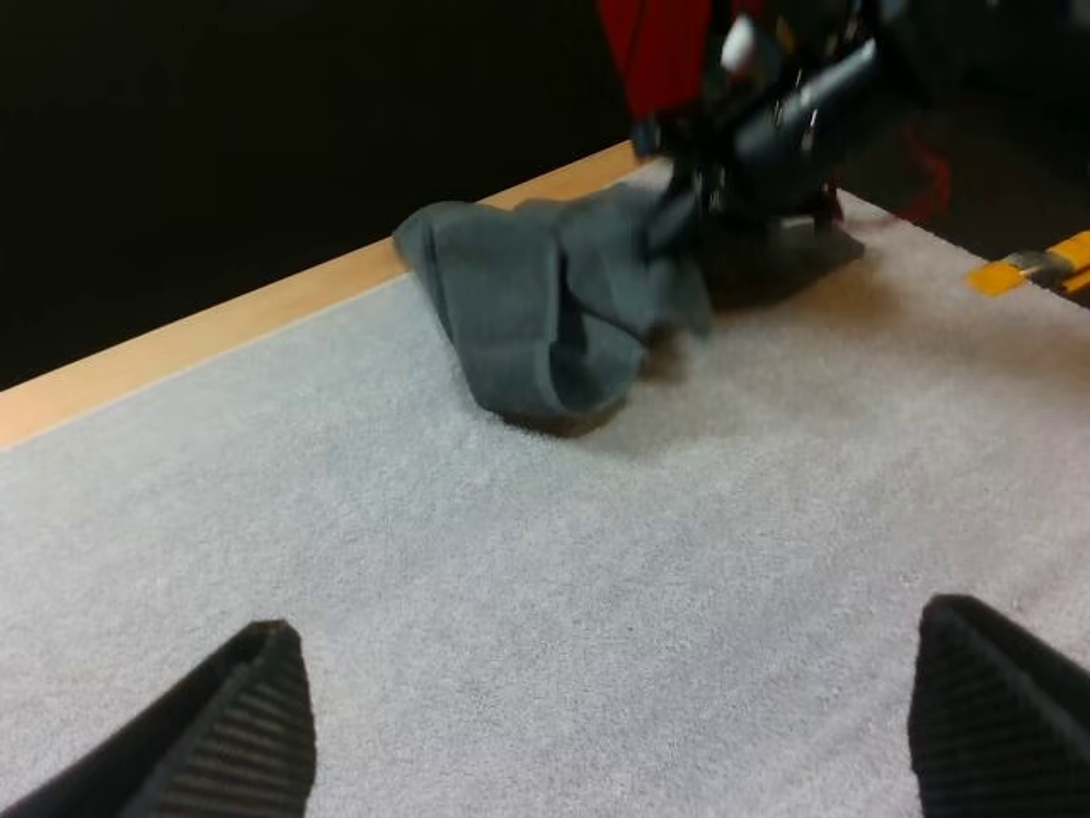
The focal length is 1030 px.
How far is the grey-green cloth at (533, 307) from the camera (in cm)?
67.1
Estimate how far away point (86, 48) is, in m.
0.72
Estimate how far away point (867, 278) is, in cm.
72.4
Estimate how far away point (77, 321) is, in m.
0.70
